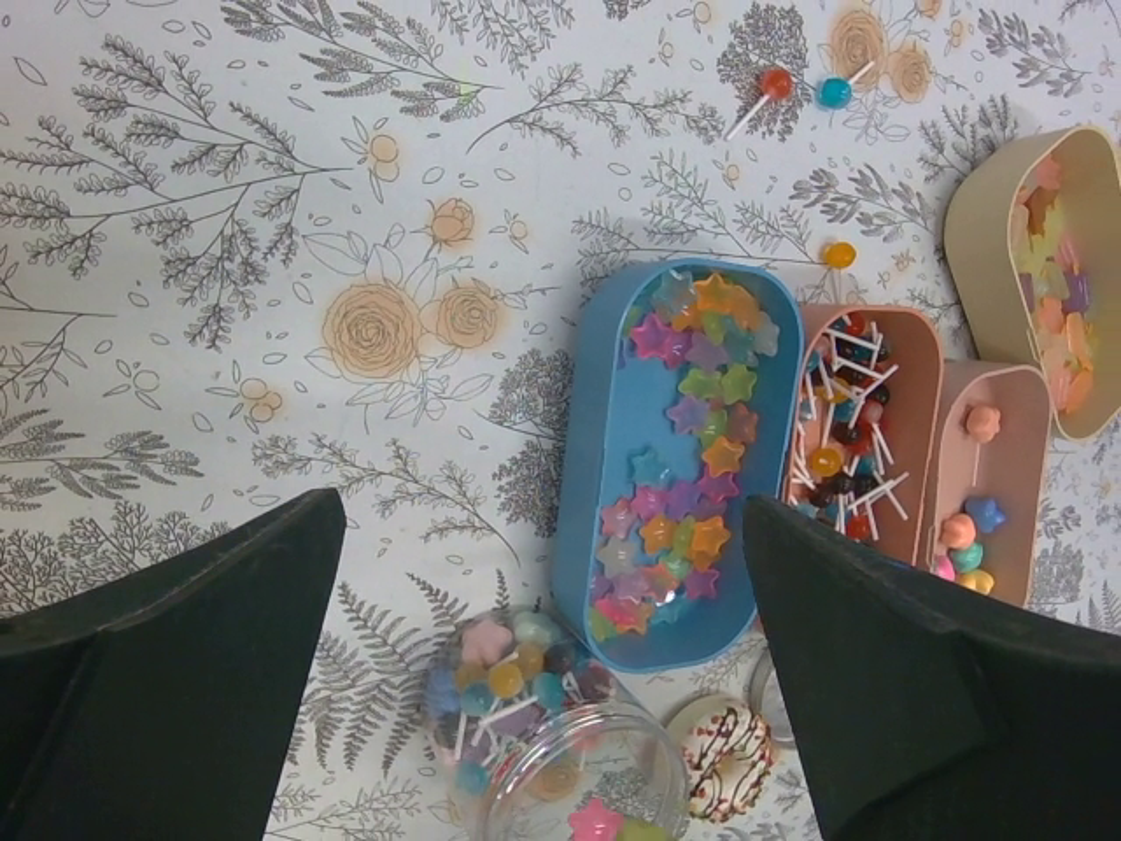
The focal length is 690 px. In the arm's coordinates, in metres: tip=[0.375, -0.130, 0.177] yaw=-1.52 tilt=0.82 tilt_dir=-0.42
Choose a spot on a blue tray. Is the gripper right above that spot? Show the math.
Blue tray: pixel (601, 419)
Spot straight below the gripper: (380, 413)
Offset right in the image ~ 0.082 m
Offset up in the image ~ -0.001 m
Image right, in the arm's axes = (cos(yaw), sin(yaw)) = (cos(-1.52), sin(-1.52)) = (0.051, -0.999)
Image up, in the arm's axes = (-sin(yaw), cos(yaw)) = (0.999, 0.051)
Move = offset right * image right + offset up * image up = 0.082 * (0.051, -0.999) + (-0.001) * (0.999, 0.051) = (0.003, -0.082) m
Target = tip + move = (0.375, -0.130) + (0.003, -0.082) = (0.378, -0.212) m
Length of the move = sqrt(0.003**2 + (-0.082)**2) = 0.082 m
Lined up (within 0.02 m)? 0.082 >= 0.02, so no
